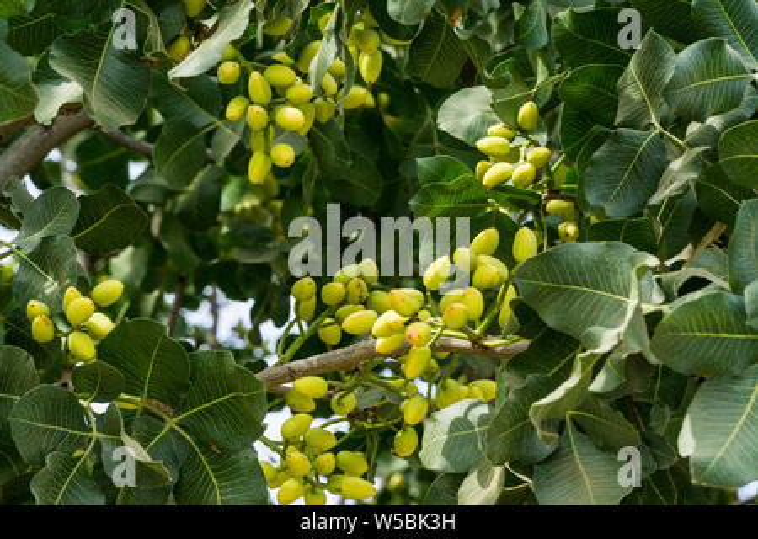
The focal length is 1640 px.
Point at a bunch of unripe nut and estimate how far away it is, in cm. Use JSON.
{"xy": [396, 347], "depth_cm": 103.1}
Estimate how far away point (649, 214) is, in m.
1.06
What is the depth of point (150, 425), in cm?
103.2
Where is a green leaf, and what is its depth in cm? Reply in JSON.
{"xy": [588, 292], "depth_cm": 96.4}
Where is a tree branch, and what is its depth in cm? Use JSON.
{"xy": [366, 354], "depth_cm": 106.6}
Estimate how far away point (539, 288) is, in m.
0.97
